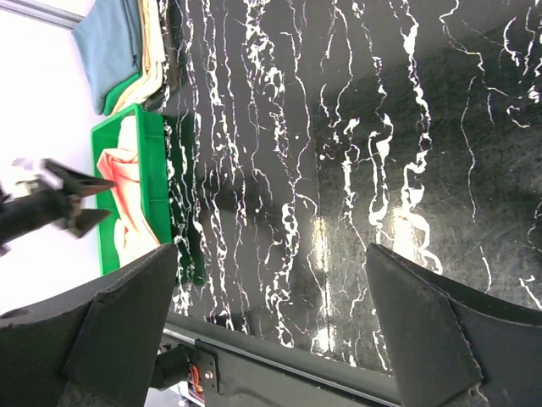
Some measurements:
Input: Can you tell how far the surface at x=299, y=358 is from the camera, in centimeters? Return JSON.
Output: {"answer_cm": 45.9}
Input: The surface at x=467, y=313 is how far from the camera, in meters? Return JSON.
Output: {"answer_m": 0.073}
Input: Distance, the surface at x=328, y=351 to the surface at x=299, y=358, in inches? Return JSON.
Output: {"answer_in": 2.2}
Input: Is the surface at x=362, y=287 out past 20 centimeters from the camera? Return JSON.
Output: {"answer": true}
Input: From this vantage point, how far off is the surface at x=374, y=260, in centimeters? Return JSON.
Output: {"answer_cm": 13.8}
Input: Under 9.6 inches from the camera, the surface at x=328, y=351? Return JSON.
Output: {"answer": false}
